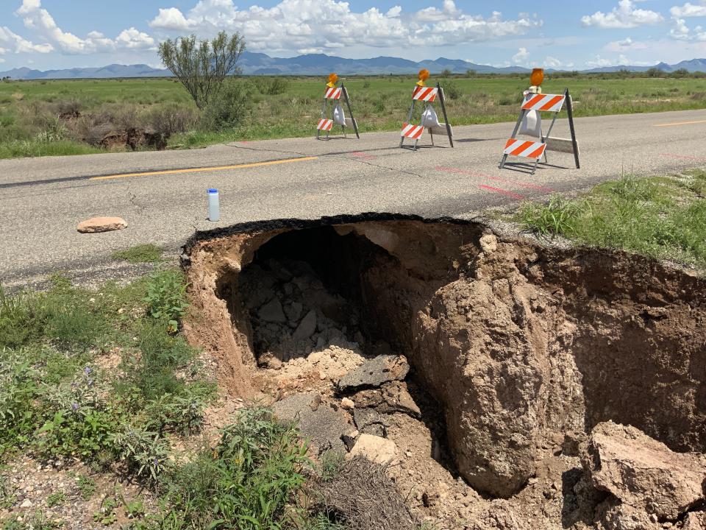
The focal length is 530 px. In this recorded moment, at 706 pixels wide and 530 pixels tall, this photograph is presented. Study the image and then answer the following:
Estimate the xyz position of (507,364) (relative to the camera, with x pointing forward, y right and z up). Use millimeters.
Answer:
(4703, 1369, -879)

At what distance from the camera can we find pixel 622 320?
4.62 m

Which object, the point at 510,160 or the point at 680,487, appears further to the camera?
the point at 510,160

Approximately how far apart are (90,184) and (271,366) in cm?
393

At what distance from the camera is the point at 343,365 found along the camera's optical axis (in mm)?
6246

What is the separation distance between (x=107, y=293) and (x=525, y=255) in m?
3.69

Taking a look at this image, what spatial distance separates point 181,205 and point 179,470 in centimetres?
398

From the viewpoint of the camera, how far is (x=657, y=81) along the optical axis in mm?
63375

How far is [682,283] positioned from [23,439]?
4.94 metres

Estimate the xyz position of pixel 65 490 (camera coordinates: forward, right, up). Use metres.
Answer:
(2.94, -1.60, -1.25)

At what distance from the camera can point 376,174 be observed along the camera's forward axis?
26.6 ft

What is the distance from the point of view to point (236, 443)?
341 centimetres

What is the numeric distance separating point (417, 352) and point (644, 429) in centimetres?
223

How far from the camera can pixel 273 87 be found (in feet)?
125

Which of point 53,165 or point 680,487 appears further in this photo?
point 53,165

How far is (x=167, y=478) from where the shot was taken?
310cm

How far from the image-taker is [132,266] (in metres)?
4.77

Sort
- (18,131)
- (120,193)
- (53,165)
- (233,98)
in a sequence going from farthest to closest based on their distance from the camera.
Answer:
(233,98)
(18,131)
(53,165)
(120,193)

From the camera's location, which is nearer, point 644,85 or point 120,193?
point 120,193

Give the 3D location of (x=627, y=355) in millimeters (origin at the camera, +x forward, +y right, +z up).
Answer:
(4656, 2415, -792)

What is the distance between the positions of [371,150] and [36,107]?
16.7 metres

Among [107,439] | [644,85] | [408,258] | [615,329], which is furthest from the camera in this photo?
[644,85]

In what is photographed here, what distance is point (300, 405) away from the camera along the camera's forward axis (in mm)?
4910
